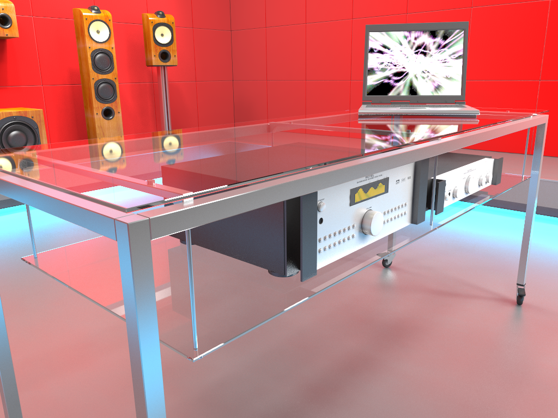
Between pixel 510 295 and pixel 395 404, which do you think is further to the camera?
pixel 510 295

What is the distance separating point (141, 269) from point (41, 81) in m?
3.78

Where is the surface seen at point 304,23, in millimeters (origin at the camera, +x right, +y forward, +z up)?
(235, 4387, 1689)

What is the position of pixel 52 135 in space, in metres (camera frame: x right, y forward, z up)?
(-1.81, 3.85, 0.59)

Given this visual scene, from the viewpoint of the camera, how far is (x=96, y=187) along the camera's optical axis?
0.57m

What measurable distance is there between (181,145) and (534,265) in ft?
5.90

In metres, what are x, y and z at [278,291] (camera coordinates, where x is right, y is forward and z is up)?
(0.00, 0.77, -0.13)

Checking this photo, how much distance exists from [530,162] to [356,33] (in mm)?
1808

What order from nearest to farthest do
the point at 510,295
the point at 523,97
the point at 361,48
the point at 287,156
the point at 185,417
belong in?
the point at 287,156 < the point at 185,417 < the point at 510,295 < the point at 523,97 < the point at 361,48

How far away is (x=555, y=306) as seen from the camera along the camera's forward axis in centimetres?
173

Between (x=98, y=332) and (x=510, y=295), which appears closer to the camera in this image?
(x=98, y=332)

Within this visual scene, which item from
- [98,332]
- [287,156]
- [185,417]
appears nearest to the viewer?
[287,156]

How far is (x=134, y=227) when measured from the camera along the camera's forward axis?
1.59 ft

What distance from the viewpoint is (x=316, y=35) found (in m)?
4.33

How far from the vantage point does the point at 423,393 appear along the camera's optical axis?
127 cm

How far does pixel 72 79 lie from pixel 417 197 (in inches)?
142

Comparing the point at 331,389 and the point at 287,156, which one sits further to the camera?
the point at 331,389

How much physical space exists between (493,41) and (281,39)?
1.98m

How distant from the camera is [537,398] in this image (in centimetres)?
125

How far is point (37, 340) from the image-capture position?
1552 mm

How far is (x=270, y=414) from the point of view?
1201mm

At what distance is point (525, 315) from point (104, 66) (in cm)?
315

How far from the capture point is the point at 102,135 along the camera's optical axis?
3.62 m
